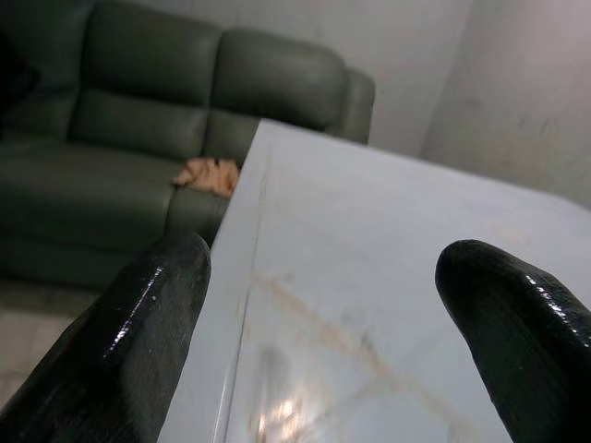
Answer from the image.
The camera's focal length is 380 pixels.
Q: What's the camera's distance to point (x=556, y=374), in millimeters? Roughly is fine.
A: Approx. 62 mm.
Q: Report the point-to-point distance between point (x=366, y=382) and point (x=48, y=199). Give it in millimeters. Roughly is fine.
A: Approx. 967 mm.
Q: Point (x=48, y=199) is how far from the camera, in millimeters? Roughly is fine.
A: Approx. 901 mm.
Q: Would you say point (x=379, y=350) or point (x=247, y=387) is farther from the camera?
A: Point (x=379, y=350).
